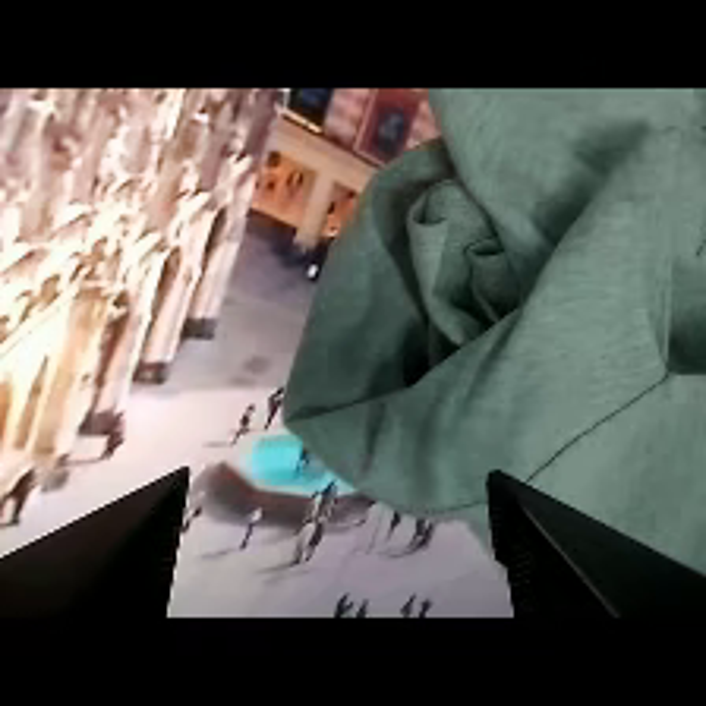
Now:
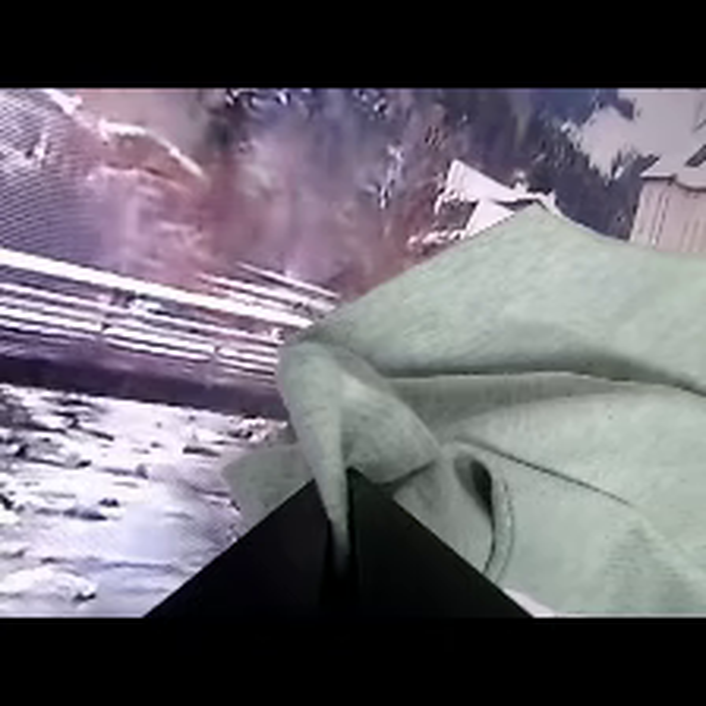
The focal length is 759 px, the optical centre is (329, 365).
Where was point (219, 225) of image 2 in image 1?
out of view
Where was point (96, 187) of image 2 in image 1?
out of view
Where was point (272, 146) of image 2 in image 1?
out of view
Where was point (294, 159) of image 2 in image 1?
out of view
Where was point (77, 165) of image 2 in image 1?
out of view
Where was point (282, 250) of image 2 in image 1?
out of view
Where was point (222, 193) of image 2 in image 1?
out of view
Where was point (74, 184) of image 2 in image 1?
out of view
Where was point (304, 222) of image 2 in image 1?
out of view
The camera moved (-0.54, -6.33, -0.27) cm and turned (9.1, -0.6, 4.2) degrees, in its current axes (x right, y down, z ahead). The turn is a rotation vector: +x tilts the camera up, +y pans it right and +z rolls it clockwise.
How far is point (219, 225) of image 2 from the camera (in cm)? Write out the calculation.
Same point in image 1: out of view, so can't triangulate
Depth ≈ 25.9 cm
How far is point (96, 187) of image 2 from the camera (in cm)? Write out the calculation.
Same point in image 1: out of view, so can't triangulate
Depth ≈ 23.8 cm
